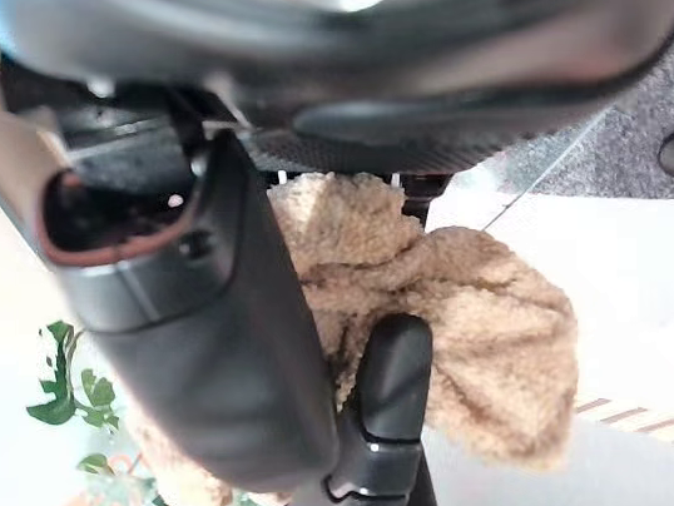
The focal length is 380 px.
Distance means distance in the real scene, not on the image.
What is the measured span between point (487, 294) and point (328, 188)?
0.178 ft

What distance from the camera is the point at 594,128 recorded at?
1.741 ft

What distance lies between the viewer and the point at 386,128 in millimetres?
53

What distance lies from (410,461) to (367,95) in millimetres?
105

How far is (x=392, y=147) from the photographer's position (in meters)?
0.078

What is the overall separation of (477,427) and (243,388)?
74 millimetres

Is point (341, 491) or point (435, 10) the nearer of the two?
point (435, 10)

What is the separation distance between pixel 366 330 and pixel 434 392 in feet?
0.089

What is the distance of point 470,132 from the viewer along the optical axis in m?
0.054

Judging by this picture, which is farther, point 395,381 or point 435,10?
point 395,381

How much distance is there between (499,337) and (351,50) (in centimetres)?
9.2

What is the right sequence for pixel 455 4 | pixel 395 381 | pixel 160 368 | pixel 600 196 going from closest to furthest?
pixel 455 4 < pixel 160 368 < pixel 395 381 < pixel 600 196

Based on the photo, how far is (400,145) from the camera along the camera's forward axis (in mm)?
77

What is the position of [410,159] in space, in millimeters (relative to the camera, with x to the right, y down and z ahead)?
(16, -20, 83)

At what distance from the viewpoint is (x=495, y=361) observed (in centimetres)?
10.5

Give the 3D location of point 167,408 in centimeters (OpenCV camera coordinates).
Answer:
(-3.0, 2.8, 6.7)

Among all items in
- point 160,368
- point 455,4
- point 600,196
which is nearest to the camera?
point 455,4

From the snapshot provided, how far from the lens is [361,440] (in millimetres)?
107

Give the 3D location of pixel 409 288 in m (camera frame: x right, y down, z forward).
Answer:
(0.021, 0.010, 0.108)

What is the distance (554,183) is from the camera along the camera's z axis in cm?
59.2

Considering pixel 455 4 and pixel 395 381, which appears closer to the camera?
pixel 455 4

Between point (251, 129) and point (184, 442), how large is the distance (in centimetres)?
6.1

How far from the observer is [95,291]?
5.2cm
